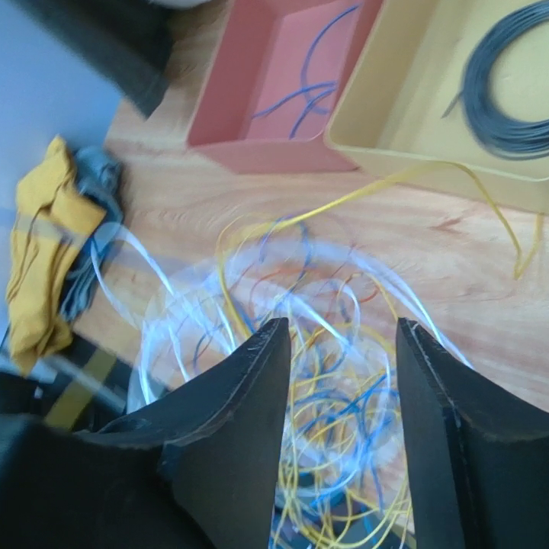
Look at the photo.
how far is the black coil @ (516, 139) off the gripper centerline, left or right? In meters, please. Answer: Right: 0.117 meters
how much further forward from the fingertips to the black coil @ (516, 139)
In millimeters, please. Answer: ~197 millimeters
